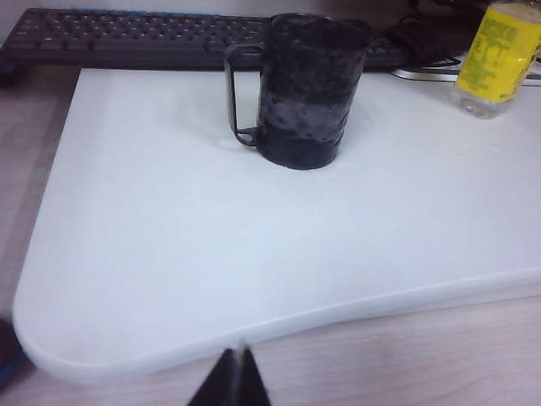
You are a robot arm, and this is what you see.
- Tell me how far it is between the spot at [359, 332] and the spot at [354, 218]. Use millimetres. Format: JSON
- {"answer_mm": 80}
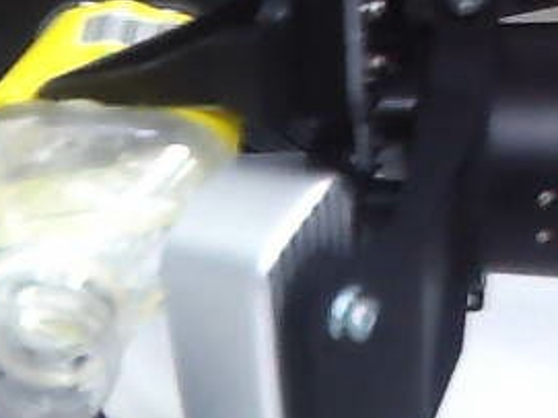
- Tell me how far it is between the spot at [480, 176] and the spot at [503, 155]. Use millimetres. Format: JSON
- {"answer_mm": 8}
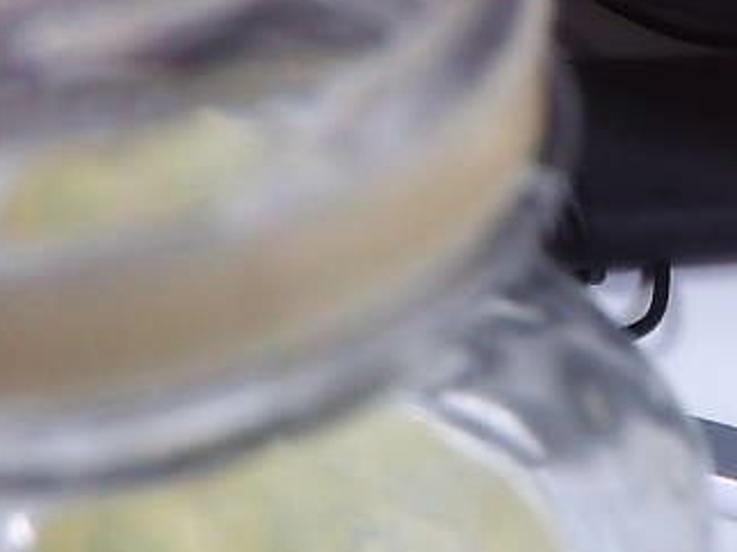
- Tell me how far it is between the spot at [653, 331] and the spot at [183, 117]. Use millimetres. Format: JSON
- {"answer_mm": 127}
